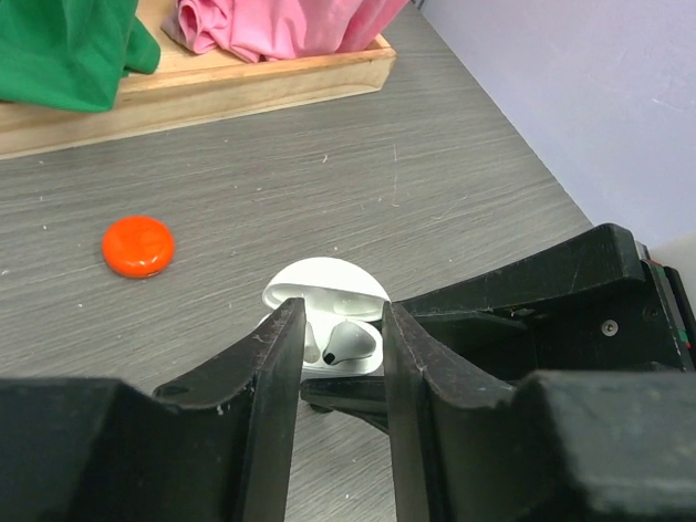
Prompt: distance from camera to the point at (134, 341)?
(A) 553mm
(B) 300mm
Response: (B)

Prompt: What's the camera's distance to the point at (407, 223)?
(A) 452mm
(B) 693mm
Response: (A)

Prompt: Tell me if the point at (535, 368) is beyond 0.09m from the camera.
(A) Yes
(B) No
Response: (A)

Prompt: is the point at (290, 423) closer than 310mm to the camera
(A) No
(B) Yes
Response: (B)

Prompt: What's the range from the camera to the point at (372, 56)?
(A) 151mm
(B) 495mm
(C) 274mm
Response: (B)

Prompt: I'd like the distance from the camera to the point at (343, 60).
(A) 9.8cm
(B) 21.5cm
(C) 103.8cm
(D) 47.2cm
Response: (D)

